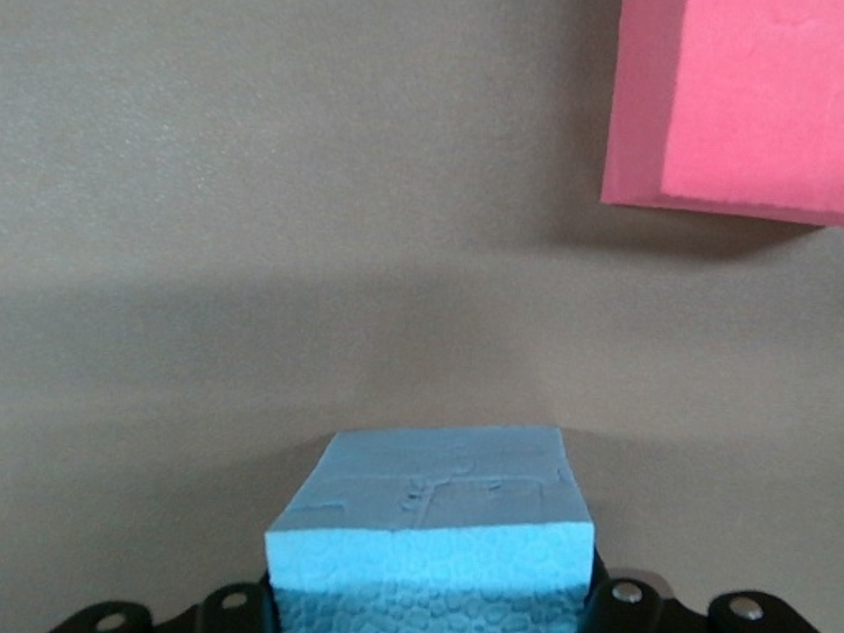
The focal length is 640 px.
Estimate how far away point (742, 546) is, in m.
0.173
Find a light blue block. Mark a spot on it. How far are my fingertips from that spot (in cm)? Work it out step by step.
Where the fingertips would meet: pixel (444, 533), depth ≈ 16.4 cm
Light blue block: pixel (428, 554), depth ≈ 10.8 cm
Forward = object depth - fingertip depth = 10.8 - 16.4 = -5.6 cm
Right of the fingertips ≈ 0.1 cm
Down from the fingertips ≈ -1.7 cm
Straight-line distance = √(forward² + right² + down²) = √((-5.6)² + 0.1² + (-1.7)²) = 5.9 cm
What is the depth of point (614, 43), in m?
0.153
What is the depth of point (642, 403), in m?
0.168
